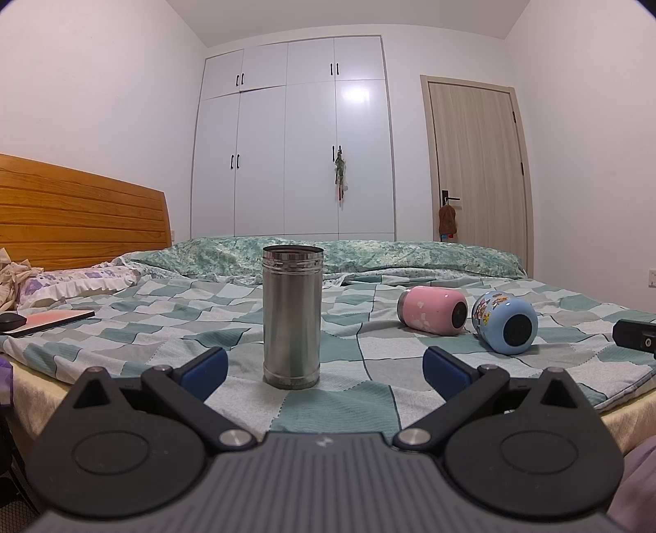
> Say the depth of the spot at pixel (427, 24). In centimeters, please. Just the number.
208.9
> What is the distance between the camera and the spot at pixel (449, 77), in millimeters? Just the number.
2153
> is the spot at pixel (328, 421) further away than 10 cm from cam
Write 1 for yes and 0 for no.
1
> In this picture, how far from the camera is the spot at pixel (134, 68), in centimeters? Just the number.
144.7
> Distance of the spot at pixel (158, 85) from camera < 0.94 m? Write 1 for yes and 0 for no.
0
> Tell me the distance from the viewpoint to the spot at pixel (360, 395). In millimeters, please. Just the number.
273
